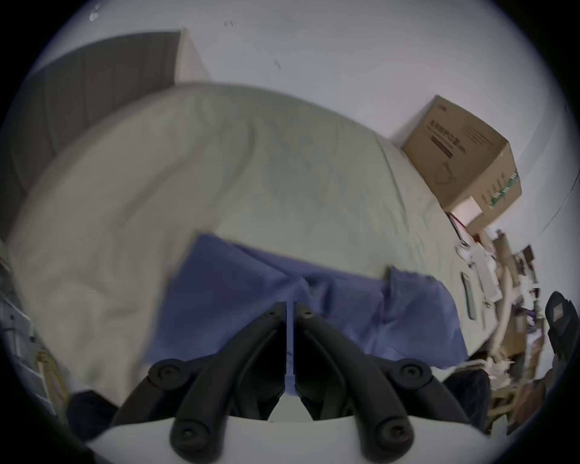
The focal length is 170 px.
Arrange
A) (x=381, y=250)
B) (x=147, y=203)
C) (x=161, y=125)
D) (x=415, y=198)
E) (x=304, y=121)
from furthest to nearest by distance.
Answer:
(x=304, y=121) → (x=415, y=198) → (x=161, y=125) → (x=381, y=250) → (x=147, y=203)

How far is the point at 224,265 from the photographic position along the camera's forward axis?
6.50 inches

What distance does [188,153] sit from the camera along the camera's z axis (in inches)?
9.73

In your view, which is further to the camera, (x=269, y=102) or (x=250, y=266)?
(x=269, y=102)

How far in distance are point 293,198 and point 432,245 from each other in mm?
352

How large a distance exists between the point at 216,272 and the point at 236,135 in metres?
0.293

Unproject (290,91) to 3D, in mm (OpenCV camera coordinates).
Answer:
(4, -779, 741)

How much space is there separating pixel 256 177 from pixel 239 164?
0.042 meters

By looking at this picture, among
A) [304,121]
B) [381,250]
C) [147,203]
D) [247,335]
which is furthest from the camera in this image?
[304,121]

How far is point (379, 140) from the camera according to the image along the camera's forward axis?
671 mm

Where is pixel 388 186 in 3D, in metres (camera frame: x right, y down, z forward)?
(0.256, -0.120, 0.389)

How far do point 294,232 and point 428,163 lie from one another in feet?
3.280

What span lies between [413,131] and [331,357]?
1325 mm

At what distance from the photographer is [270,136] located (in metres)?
0.348

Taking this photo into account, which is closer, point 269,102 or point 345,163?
point 345,163

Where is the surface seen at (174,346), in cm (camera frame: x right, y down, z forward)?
(-10.6, 10.4, 11.1)

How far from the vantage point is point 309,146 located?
370 millimetres

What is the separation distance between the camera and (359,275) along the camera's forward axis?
0.210m

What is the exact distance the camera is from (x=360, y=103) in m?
0.753

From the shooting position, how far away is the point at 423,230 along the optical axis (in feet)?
1.108

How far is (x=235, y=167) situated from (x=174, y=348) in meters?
0.256

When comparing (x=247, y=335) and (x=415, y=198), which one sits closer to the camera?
(x=247, y=335)

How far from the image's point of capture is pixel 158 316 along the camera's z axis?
0.119 metres
